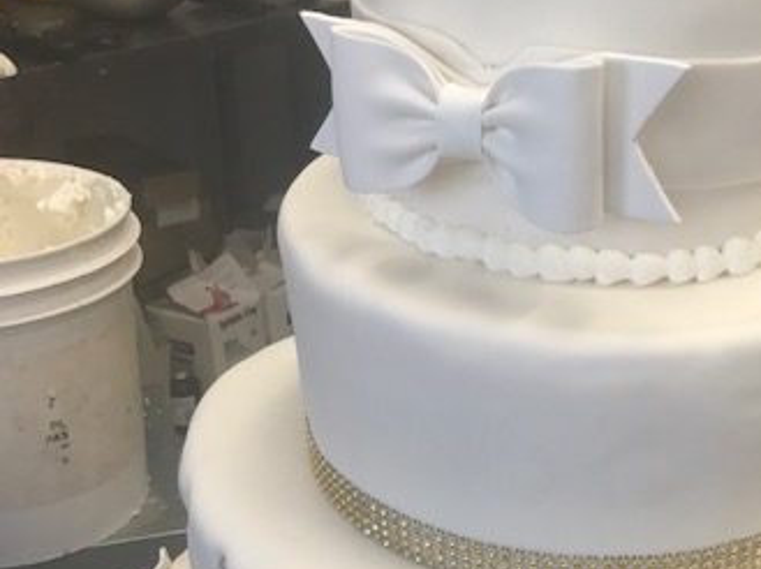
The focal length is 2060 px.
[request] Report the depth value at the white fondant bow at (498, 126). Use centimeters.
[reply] 76.5 centimeters.
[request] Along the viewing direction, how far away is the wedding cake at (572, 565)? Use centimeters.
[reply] 84.5 centimeters.
